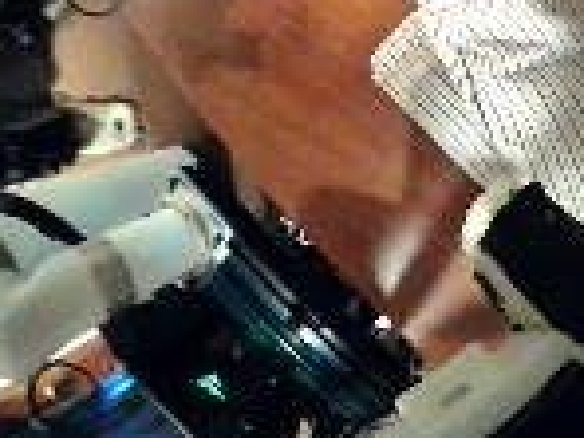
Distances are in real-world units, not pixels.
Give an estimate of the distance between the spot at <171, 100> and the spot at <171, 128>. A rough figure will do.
14 cm
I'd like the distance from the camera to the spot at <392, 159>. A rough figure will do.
19 cm
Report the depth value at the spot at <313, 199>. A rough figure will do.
24 cm
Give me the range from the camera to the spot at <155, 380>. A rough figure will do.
40 cm
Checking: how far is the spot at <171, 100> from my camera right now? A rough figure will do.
138 cm
